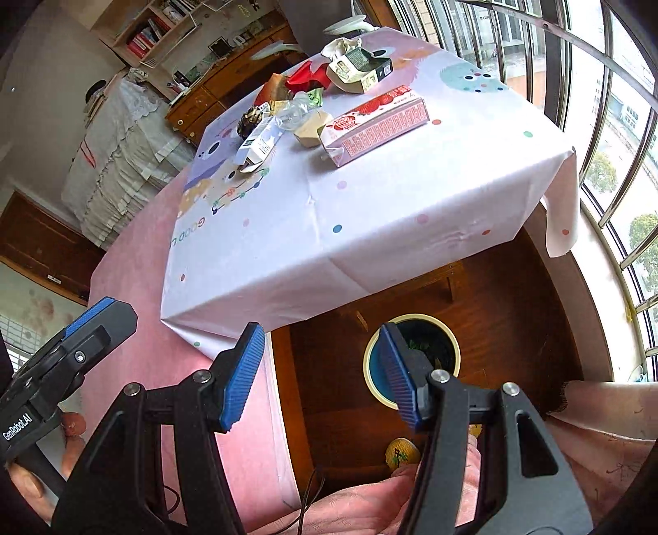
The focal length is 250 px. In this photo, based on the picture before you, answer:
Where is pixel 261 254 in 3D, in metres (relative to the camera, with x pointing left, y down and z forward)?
(0.079, -0.006, 0.327)

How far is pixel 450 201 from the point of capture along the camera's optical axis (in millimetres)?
234

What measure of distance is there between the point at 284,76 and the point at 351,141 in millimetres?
373

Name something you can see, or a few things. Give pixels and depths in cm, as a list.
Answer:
- bin (372,384): 59.2 cm

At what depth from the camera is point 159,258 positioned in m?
0.81

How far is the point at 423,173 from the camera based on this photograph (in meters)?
0.26

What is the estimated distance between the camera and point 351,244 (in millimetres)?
271

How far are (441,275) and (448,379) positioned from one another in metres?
0.70

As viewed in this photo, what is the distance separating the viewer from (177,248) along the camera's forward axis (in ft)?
1.50

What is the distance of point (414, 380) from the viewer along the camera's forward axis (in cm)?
7.3

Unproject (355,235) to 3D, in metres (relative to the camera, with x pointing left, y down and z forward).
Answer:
(-0.036, -0.025, 0.269)

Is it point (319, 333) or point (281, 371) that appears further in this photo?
point (319, 333)

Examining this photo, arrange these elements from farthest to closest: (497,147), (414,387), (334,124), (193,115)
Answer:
1. (193,115)
2. (334,124)
3. (497,147)
4. (414,387)

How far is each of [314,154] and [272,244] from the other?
15.1 cm

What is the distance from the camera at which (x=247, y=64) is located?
116.0cm

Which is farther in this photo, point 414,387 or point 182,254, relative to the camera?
point 182,254

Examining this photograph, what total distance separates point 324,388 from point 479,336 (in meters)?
0.60

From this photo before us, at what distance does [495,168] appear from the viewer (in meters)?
0.22
